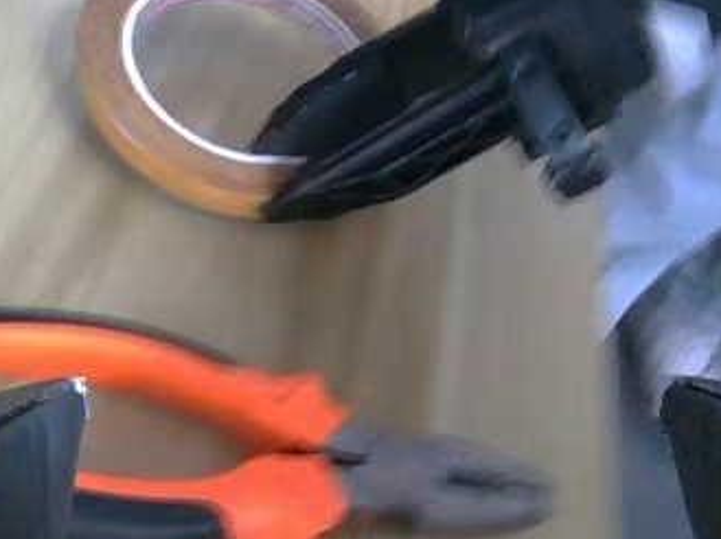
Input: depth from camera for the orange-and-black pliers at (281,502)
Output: 180 millimetres
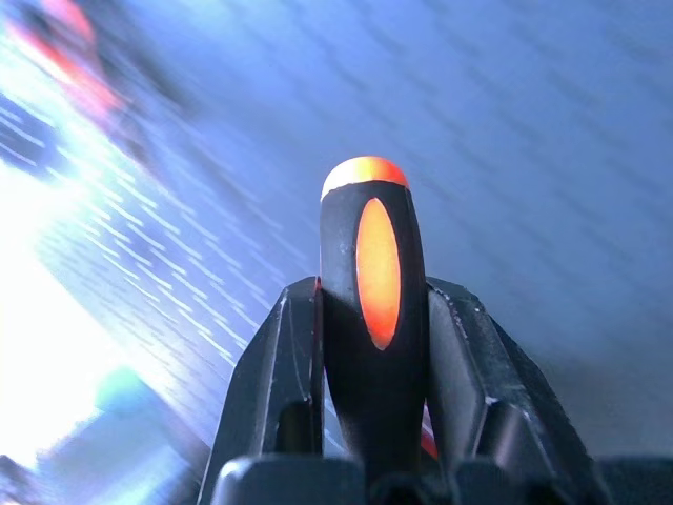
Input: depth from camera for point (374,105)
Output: 231 millimetres
